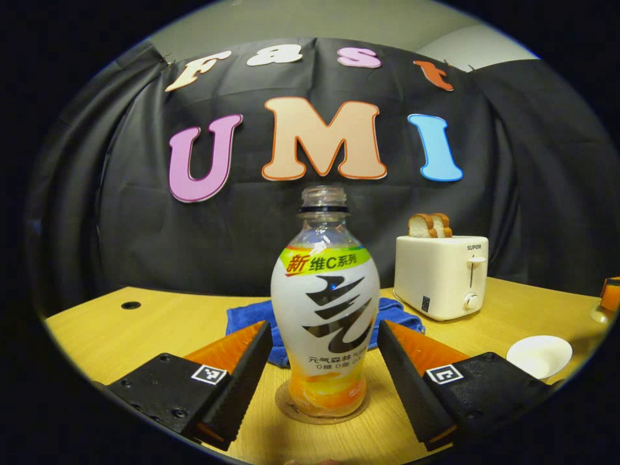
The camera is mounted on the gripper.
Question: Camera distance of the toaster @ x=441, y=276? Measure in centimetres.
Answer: 26.5

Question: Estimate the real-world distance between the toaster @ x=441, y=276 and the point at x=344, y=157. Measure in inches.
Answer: 16.4

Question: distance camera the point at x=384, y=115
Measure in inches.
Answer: 21.3

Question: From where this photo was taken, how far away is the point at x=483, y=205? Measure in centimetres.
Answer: 52.7

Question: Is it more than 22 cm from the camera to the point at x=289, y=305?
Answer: No

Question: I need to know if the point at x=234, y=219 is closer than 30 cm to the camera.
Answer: No

